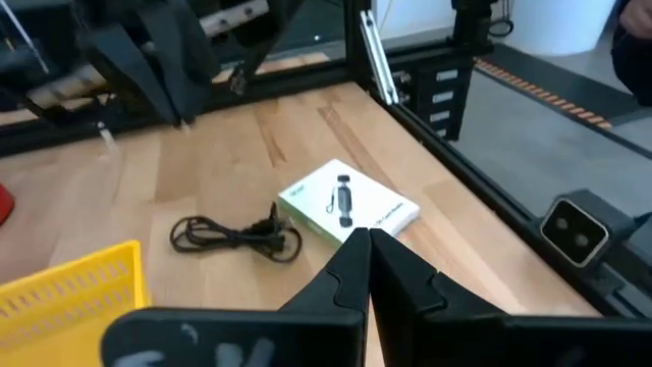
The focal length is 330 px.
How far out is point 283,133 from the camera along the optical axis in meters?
0.47

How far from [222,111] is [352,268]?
20.24 inches

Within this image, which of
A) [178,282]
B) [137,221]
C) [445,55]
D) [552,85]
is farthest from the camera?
[552,85]

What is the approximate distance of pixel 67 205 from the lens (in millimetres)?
376

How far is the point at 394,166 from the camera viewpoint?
39.1 cm

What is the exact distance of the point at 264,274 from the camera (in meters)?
0.28

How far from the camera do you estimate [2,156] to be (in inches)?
18.42

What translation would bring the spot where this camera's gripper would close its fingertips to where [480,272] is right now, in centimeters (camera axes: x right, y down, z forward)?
(11.5, 5.1, 16.2)

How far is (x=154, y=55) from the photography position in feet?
0.71

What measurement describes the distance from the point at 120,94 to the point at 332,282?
0.23m

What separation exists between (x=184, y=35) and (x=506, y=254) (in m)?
0.30

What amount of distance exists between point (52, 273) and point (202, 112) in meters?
0.35

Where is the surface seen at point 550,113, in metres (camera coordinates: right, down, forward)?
(1.444, -0.481, 2.131)

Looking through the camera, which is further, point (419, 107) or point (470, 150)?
point (470, 150)

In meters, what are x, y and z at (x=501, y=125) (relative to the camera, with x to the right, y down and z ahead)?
(1.081, -0.385, 2.055)

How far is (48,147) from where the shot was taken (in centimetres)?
48.3

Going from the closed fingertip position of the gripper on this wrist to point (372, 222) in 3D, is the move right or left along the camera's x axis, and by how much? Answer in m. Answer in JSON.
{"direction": "right", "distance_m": 0.029}

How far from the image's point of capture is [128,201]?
37.5 centimetres

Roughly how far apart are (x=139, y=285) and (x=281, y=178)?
0.20 metres

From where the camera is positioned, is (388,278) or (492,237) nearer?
(388,278)

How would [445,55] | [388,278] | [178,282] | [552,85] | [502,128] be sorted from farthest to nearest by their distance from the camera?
1. [552,85]
2. [502,128]
3. [445,55]
4. [178,282]
5. [388,278]

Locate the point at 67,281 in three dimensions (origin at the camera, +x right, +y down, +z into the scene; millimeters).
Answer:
(-190, 69, 237)

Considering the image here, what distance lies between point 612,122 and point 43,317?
2667 mm

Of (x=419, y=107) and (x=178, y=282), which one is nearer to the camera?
(x=178, y=282)

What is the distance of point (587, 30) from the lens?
9.096ft

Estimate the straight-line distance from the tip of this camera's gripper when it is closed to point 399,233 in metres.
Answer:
0.21

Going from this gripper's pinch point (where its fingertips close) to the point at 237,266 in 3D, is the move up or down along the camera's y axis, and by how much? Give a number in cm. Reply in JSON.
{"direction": "down", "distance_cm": 5.1}
